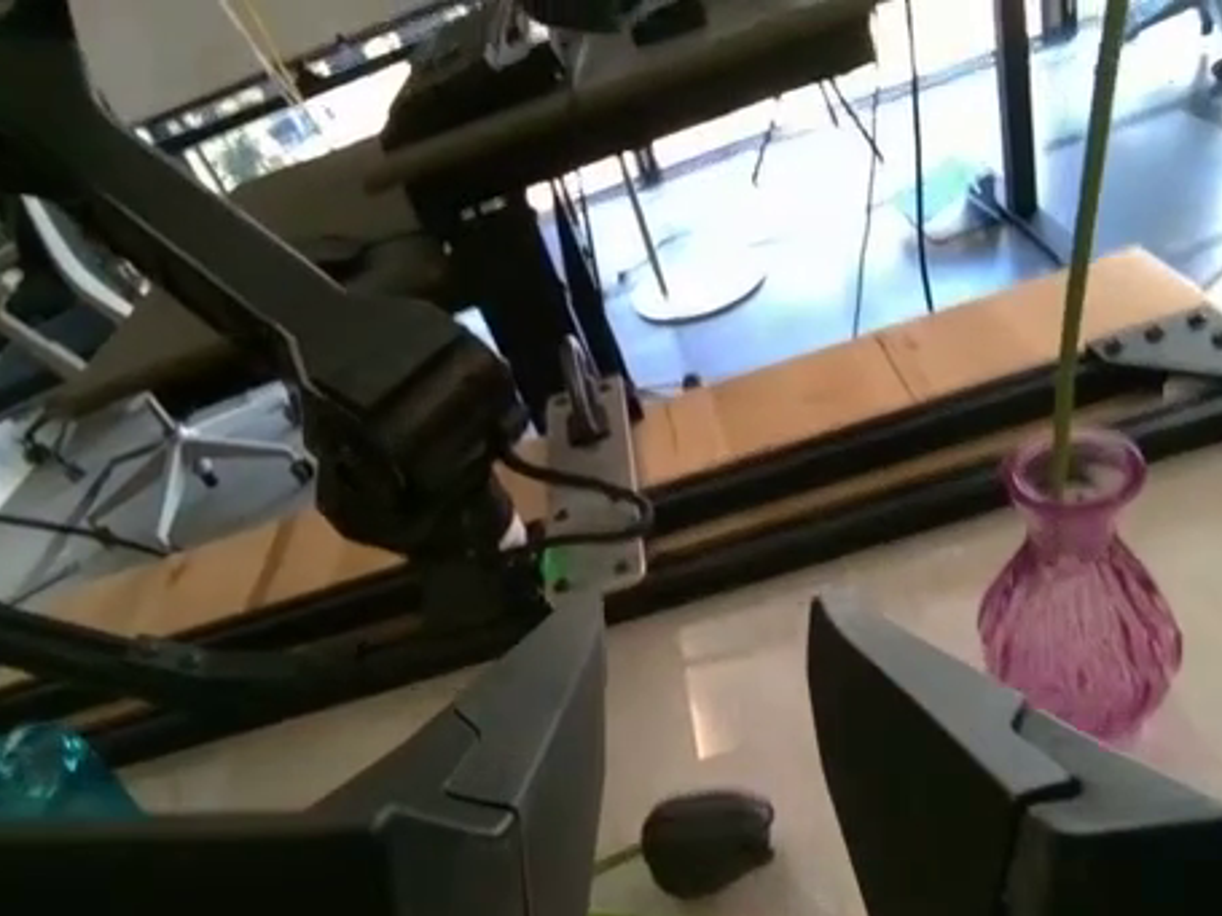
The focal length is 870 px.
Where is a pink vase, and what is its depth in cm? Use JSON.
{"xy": [1075, 619], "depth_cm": 27.3}
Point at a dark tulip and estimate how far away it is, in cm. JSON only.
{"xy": [707, 828], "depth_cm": 28.6}
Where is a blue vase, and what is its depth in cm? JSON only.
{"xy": [30, 774], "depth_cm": 33.3}
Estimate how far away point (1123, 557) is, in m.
0.264
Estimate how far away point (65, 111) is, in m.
0.368
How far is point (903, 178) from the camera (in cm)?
269.4
